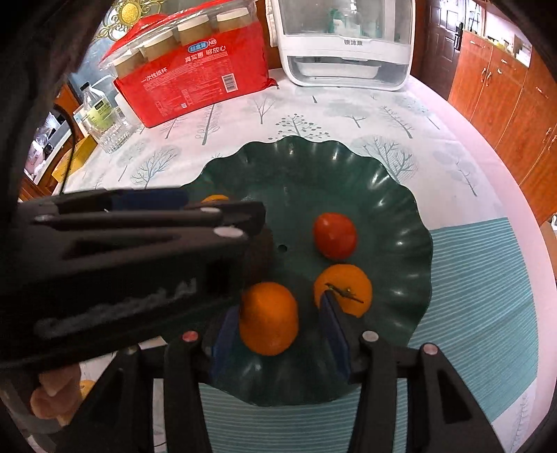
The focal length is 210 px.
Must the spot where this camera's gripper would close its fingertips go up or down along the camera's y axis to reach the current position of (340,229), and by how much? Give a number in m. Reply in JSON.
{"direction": "up", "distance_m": 0.044}

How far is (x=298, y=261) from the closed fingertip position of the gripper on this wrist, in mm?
45

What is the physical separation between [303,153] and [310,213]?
2.68 inches

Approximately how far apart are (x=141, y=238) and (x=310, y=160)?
19.0 cm

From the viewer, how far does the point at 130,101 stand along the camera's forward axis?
0.27m

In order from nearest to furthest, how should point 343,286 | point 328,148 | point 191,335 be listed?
point 191,335, point 343,286, point 328,148

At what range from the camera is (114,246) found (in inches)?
1.50

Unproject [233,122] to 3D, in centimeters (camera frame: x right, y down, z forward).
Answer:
(-7.2, -18.5, 29.4)

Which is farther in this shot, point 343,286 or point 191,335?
point 343,286

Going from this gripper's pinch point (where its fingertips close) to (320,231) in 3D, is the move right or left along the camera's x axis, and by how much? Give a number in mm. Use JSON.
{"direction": "right", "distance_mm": 29}

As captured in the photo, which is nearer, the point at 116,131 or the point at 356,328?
the point at 356,328

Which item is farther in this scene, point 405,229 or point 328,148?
point 328,148

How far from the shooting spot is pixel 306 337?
139 millimetres

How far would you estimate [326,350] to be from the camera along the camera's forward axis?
131mm

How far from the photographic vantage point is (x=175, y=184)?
24.4 centimetres

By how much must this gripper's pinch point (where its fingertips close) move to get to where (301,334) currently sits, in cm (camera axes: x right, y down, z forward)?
(1.5, 3.1, 1.2)

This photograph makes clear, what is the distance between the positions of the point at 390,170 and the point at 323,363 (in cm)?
20.6

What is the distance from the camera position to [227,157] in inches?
8.39

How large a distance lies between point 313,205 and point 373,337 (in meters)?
0.14

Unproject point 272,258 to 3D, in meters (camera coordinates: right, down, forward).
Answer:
(-0.005, 0.015, 0.169)

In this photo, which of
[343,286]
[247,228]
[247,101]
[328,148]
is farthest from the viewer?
[247,101]

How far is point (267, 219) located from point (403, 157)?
0.19 meters

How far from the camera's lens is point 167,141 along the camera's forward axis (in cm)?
30.5

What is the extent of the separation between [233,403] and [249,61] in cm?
47.0

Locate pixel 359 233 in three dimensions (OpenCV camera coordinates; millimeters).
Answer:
(67, -5, 169)

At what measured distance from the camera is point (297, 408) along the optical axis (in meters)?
0.12

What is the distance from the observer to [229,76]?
297 millimetres
